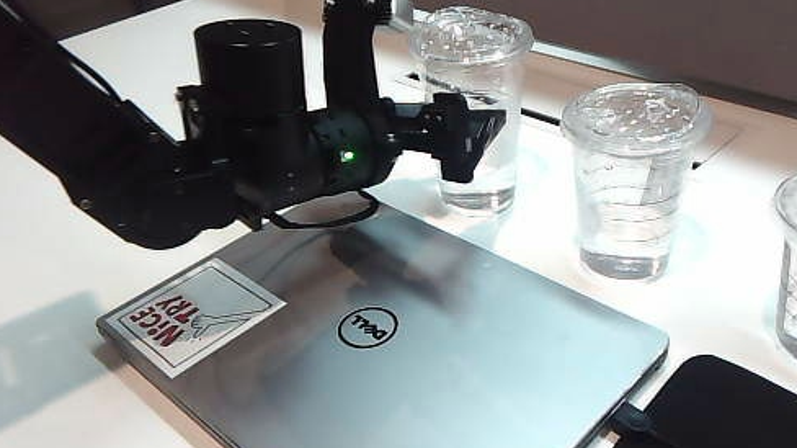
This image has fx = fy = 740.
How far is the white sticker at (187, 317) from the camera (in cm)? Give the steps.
True span ≈ 9.5 cm
Opposite edges: (133, 351), (252, 279)
Apparent span = √((252 - 133)² + (351 - 279)²) = 139 px
Depth = focal length · true span / apparent span = 740 · 9.5 / 139 = 50.6 cm
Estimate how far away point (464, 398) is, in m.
0.443
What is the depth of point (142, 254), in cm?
62.0
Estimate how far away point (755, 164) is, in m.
0.662
